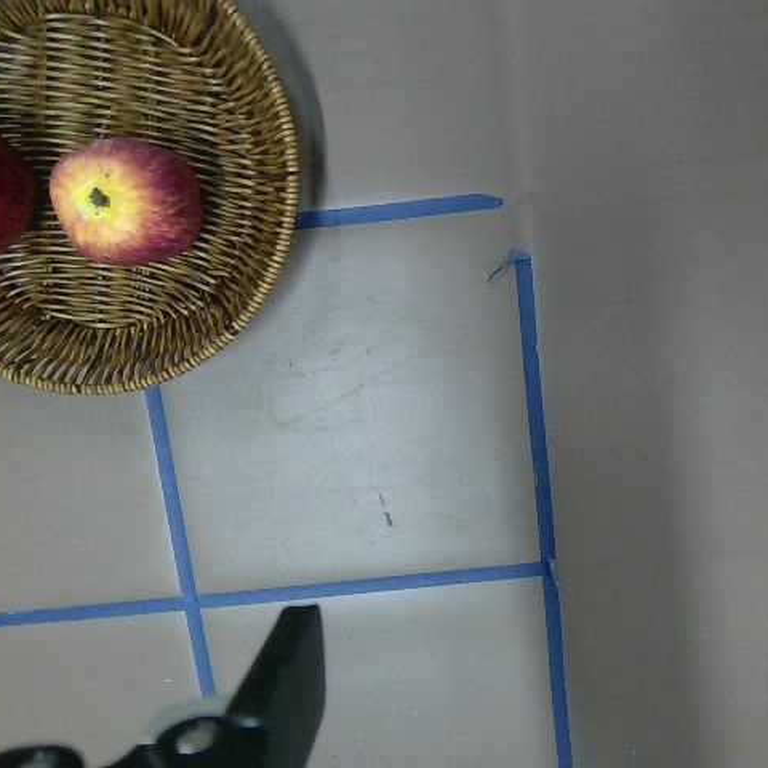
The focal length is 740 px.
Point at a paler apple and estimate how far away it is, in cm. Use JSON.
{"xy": [125, 199], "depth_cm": 37.8}
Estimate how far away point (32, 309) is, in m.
0.452
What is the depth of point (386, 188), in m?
0.446
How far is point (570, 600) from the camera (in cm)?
49.5
